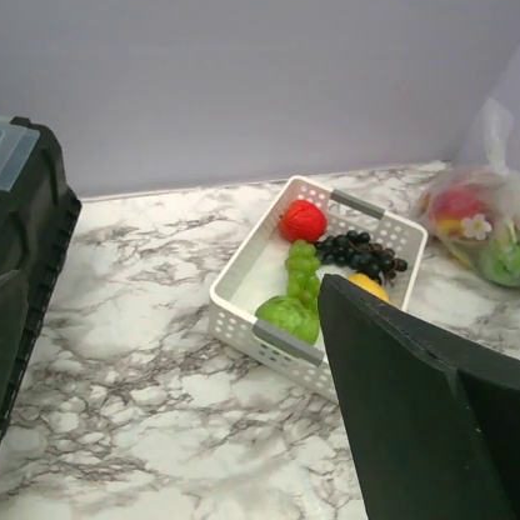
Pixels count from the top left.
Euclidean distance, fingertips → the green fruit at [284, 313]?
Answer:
17.1 in.
